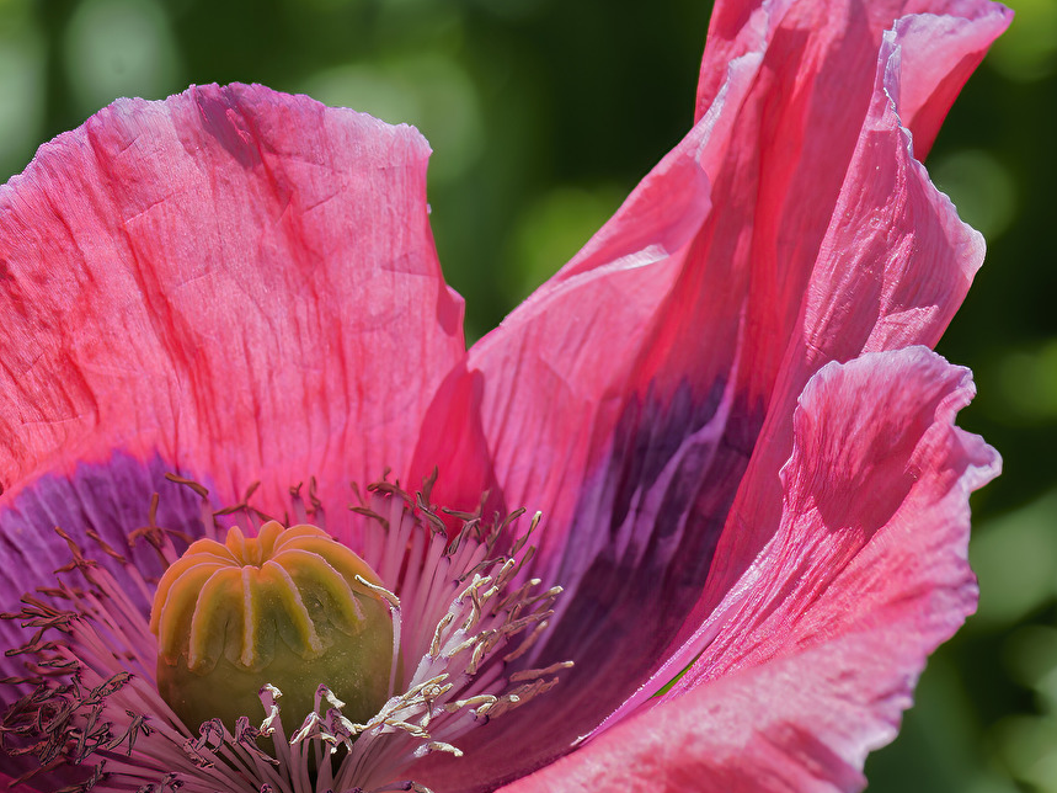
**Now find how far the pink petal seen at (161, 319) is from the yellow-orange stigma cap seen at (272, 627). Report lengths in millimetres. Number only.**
21

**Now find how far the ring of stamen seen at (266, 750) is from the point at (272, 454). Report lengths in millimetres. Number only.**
20

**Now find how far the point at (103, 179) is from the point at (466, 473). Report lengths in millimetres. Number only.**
33

